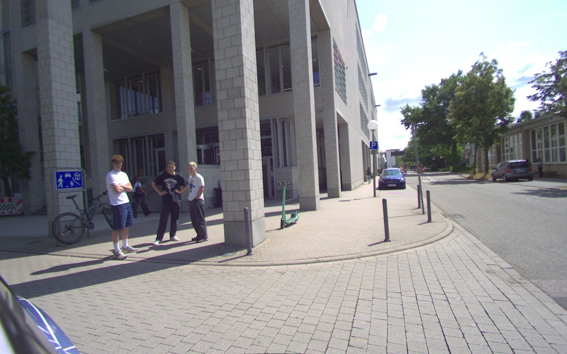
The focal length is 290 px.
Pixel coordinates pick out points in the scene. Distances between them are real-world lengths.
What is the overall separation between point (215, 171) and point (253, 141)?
30.0ft

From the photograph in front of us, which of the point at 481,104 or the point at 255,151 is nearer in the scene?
the point at 255,151

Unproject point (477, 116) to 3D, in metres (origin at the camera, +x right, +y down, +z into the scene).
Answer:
(18.10, -5.28, 26.95)

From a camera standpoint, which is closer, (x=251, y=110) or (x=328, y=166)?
(x=251, y=110)

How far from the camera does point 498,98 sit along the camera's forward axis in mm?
26256

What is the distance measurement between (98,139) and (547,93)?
914 inches

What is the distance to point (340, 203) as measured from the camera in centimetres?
1280

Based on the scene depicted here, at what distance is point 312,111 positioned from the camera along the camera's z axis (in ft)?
36.3

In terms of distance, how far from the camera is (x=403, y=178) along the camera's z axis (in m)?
20.6

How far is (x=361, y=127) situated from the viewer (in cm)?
3302

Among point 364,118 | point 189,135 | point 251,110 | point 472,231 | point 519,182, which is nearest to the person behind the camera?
point 251,110

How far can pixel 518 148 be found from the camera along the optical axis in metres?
29.8

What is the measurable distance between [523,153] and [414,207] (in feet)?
81.9

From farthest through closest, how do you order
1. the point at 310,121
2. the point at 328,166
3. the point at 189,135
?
the point at 328,166, the point at 189,135, the point at 310,121

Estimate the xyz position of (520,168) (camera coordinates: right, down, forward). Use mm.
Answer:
(17808, -570, 21739)

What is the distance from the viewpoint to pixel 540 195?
12240 mm

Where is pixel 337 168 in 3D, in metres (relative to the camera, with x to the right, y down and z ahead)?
(3.12, -0.43, 15.87)

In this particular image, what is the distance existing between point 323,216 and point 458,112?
81.1ft

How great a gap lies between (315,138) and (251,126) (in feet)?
18.6

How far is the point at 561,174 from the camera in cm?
2252

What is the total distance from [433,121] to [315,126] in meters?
52.2

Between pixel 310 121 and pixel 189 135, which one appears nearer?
pixel 310 121

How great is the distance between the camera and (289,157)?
1823cm
